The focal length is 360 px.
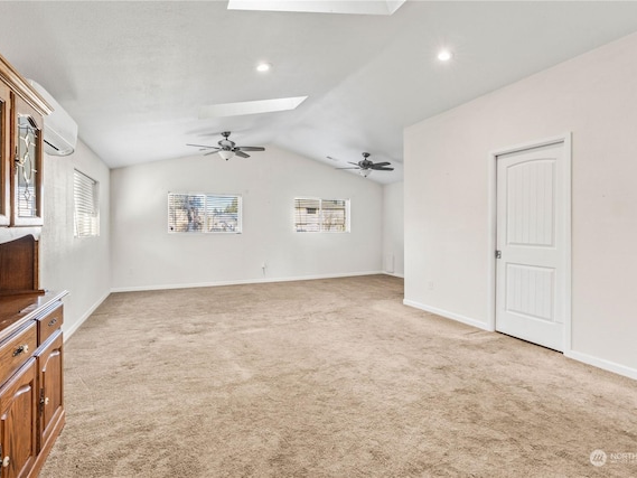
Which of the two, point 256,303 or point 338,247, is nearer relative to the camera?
point 256,303

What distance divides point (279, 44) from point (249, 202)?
522 cm

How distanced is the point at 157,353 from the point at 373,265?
22.0 feet

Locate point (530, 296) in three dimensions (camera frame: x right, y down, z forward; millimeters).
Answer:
(2245, 606, 3857)

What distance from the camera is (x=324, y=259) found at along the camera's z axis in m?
8.87

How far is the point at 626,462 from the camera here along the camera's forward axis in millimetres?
1907

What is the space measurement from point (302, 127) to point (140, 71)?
3905 mm

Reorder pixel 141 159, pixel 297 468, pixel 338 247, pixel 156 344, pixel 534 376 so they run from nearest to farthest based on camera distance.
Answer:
pixel 297 468 < pixel 534 376 < pixel 156 344 < pixel 141 159 < pixel 338 247

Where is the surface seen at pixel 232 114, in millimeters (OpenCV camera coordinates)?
(-1206, -1739, 5038)

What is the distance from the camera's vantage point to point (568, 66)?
11.1 ft

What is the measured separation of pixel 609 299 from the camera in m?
3.12

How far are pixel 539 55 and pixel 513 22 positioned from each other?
0.60m

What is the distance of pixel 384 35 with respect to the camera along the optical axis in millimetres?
3317

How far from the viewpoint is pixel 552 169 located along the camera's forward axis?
3.63m

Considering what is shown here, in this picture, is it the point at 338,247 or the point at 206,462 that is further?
the point at 338,247

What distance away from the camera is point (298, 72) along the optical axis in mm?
3808

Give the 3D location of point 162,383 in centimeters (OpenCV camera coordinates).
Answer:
(-124, 115, 286)

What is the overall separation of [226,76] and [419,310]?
396 centimetres

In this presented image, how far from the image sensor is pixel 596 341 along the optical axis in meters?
3.22

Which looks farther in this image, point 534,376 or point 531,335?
point 531,335

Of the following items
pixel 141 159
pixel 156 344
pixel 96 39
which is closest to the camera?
pixel 96 39

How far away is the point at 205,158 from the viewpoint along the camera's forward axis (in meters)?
7.61

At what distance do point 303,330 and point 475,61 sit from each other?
3.43 m
